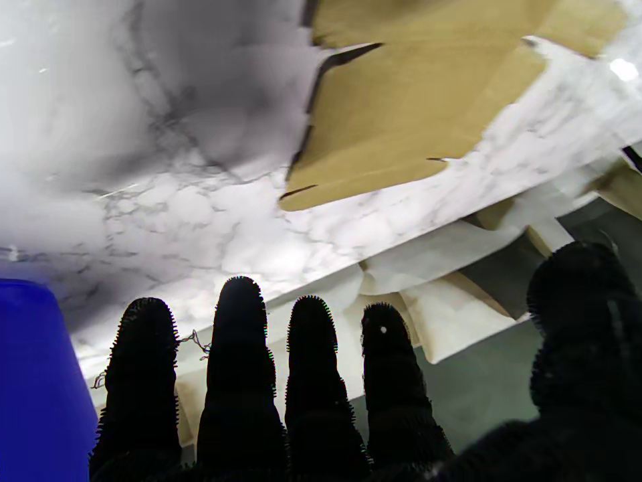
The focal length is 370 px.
the point at (528,45) depth estimate	21.8 cm
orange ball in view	N
the point at (592,79) distance from the cardboard at (408,100)	20.9 cm
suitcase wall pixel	Not found
the point at (576,156) z-depth	52.0 cm
